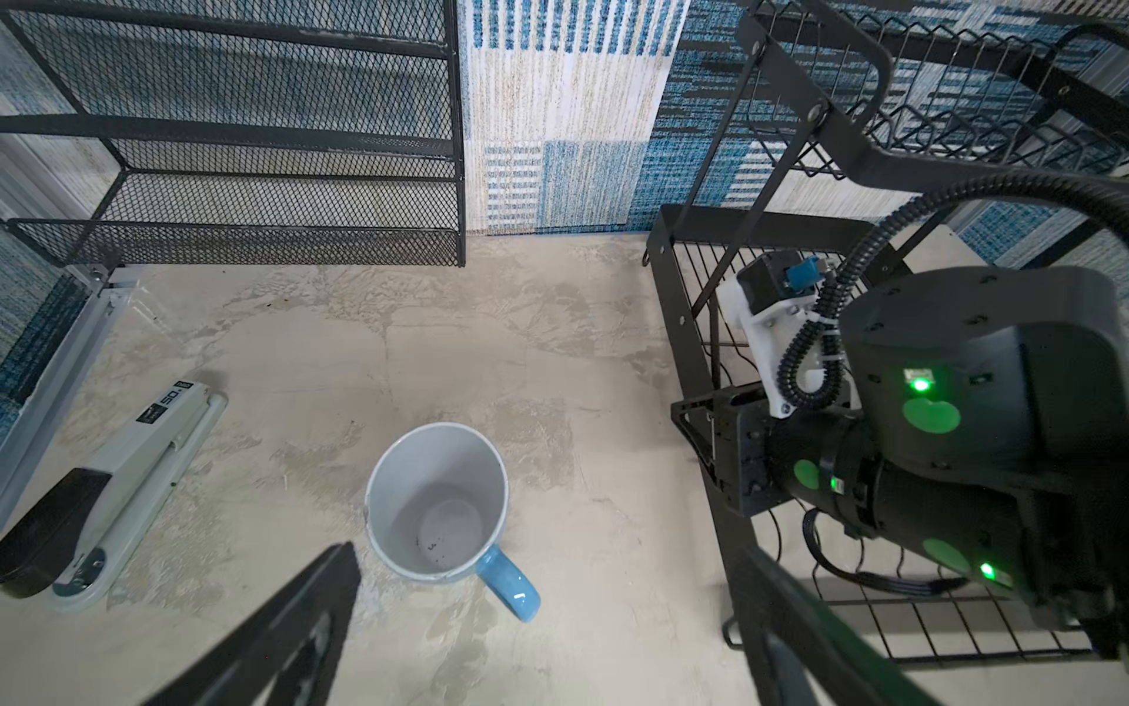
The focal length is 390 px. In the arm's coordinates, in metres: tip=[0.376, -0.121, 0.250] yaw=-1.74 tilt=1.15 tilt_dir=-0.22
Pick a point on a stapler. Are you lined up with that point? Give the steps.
Stapler: pixel (117, 482)
Spot straight below the gripper: (510, 641)
Error right in the picture: about -0.272 m
Error up in the picture: about 0.079 m
Picture right, in the arm's axes = (cos(yaw), sin(yaw)) = (cos(-1.74), sin(-1.74)) = (-0.168, -0.986)
Picture up, in the arm's axes = (-sin(yaw), cos(yaw)) = (0.986, -0.168)
Move = error right * picture right + error up * picture up = -0.272 * (-0.168, -0.986) + 0.079 * (0.986, -0.168) = (0.124, 0.255) m
Target = tip + move = (0.376, -0.121) + (0.124, 0.255) = (0.500, 0.134) m
Distance to move = sqrt(0.124^2 + 0.255^2) = 0.284 m
Lined up (within 0.02 m)? 0.284 >= 0.02, so no
